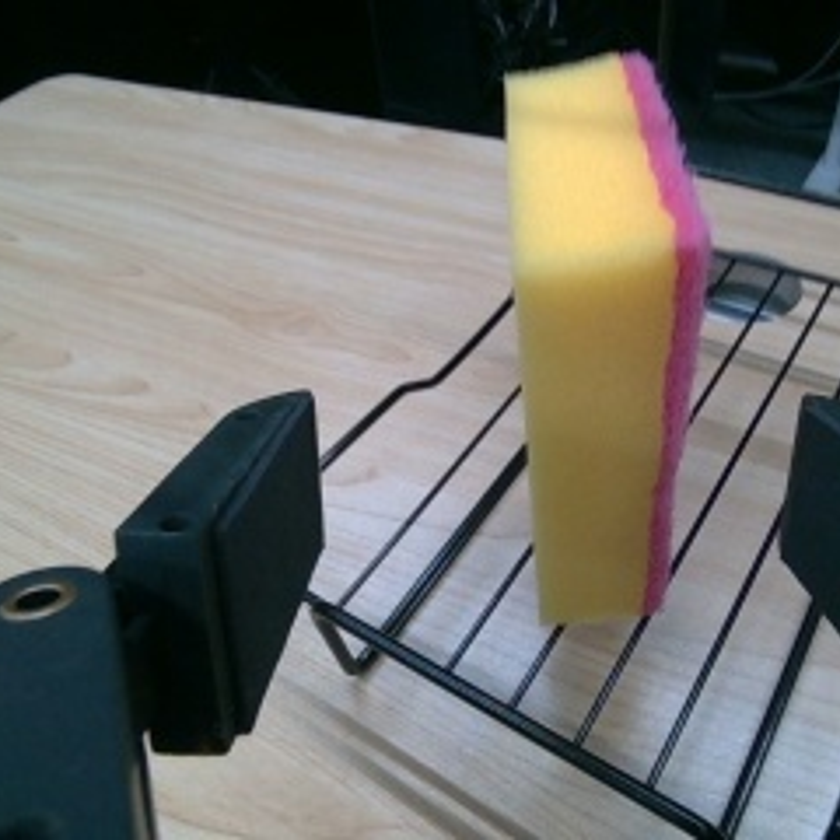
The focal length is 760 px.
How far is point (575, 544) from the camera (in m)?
0.160
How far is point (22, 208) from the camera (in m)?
0.442
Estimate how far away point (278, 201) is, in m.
0.416
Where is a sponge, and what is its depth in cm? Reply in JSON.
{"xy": [610, 236], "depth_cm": 11.2}
